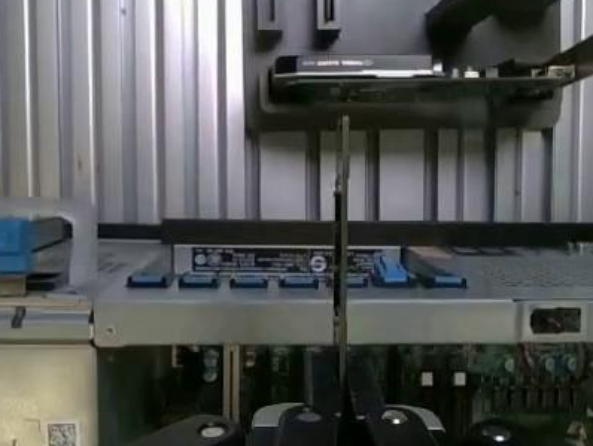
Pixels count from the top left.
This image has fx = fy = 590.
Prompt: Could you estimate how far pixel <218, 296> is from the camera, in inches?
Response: 8.8

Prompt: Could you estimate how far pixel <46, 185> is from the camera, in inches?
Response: 14.6

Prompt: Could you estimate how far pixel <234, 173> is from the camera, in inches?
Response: 15.0

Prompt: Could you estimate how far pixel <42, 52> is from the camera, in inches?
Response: 14.3

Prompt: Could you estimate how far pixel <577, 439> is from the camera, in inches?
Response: 15.4

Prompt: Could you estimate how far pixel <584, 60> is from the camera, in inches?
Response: 11.4

